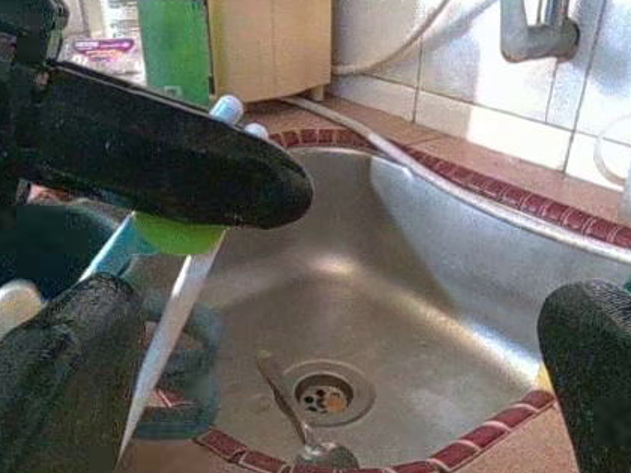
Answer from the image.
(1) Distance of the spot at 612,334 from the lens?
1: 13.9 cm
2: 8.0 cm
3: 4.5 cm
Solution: 2: 8.0 cm
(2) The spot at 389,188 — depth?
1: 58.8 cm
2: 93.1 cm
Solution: 1: 58.8 cm
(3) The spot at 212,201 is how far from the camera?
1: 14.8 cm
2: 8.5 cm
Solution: 1: 14.8 cm
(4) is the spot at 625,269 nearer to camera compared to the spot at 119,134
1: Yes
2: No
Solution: 2: No
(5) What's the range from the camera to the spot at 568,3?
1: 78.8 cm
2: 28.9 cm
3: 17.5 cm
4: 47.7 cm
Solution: 4: 47.7 cm
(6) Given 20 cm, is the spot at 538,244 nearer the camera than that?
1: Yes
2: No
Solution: 2: No
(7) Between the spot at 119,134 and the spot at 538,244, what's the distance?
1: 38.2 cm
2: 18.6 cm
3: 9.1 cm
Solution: 1: 38.2 cm
